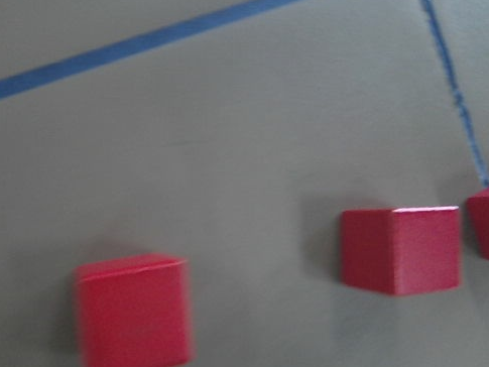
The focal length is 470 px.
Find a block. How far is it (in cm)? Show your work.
Position in the image: (398, 251)
Endpoints: (399, 208), (402, 294)
Span in the image = sqrt((402 - 399)**2 + (294 - 208)**2) = 86 px
True span ~ 5.3 cm
Distance from the camera = focal length * true span / span in the image = 470 * 5.3 / 86 = 29.0 cm
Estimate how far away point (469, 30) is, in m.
0.36
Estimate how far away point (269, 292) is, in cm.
30.4
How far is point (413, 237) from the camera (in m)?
0.29
